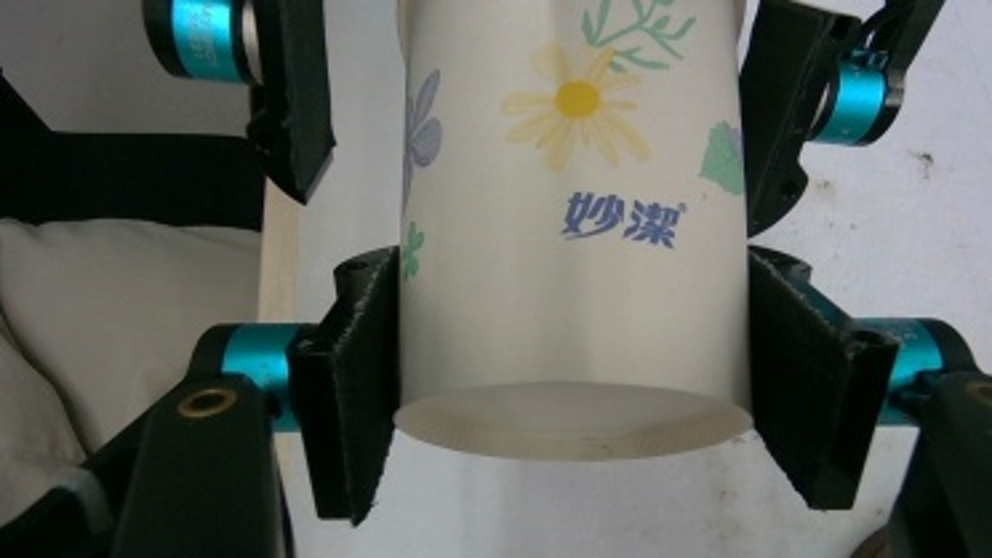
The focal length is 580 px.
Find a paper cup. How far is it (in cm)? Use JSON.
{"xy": [577, 228], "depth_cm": 6.9}
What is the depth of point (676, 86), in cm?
7.5
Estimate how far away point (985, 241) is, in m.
0.234
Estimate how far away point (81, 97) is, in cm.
92.6
